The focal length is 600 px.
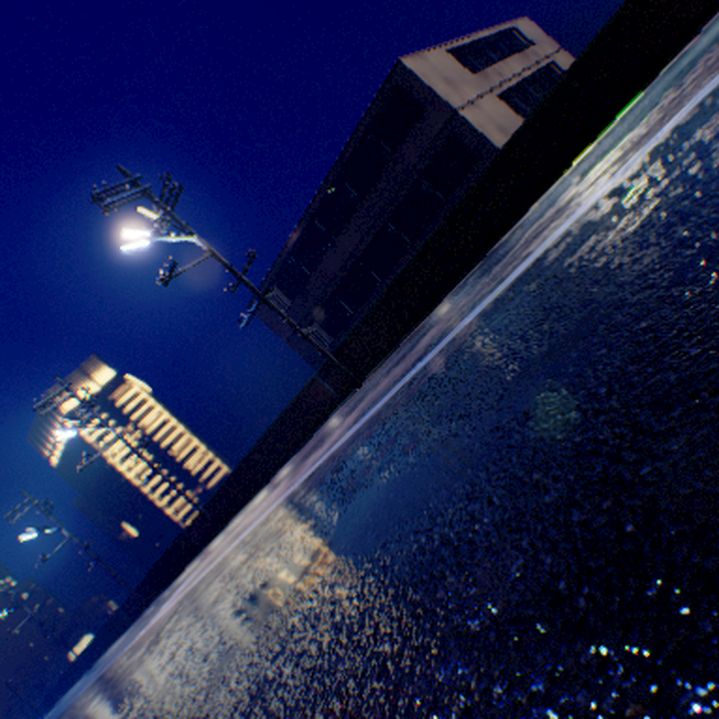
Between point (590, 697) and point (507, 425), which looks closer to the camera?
point (590, 697)

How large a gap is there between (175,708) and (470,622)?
3035 mm

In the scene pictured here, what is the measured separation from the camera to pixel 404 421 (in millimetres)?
4635

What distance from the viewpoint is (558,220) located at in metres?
6.25

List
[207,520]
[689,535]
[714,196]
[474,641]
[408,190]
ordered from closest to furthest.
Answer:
[689,535] < [474,641] < [714,196] < [408,190] < [207,520]

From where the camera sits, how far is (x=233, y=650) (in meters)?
3.49

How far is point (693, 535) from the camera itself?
95 cm

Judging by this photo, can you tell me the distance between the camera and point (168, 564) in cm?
3171

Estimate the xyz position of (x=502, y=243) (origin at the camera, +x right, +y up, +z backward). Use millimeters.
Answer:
(2955, 2423, -12241)

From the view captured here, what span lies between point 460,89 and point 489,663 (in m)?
26.4

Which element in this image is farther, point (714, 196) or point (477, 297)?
point (477, 297)

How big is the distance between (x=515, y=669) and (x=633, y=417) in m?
0.65

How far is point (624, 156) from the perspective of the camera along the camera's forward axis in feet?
18.4

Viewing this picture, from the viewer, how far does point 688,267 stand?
6.14 ft

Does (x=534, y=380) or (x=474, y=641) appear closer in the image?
(x=474, y=641)

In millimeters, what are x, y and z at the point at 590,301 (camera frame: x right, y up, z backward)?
(1009, 259, -2591)

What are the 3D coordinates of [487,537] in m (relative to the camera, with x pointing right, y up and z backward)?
(0.35, -0.48, -1.63)

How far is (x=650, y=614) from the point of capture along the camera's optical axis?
0.90m

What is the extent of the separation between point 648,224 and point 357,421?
625cm

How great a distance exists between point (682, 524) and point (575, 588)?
0.24 meters

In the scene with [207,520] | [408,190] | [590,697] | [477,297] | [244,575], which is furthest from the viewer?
[207,520]

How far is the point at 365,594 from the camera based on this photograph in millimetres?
2181

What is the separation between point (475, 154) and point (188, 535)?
21606 mm
